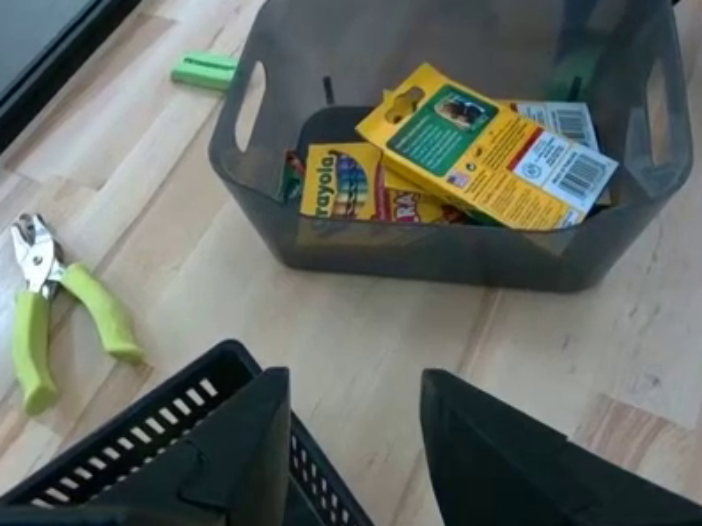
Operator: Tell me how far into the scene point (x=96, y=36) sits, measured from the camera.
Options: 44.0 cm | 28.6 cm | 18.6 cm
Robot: 44.0 cm
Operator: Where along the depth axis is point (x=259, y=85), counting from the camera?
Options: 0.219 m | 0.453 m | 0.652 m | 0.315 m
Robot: 0.315 m
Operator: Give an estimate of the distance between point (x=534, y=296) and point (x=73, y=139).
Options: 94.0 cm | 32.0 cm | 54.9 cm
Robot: 32.0 cm
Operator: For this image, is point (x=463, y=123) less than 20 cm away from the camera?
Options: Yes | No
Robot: No
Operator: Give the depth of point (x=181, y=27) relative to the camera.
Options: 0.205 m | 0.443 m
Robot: 0.443 m
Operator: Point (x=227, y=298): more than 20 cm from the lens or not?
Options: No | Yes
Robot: Yes
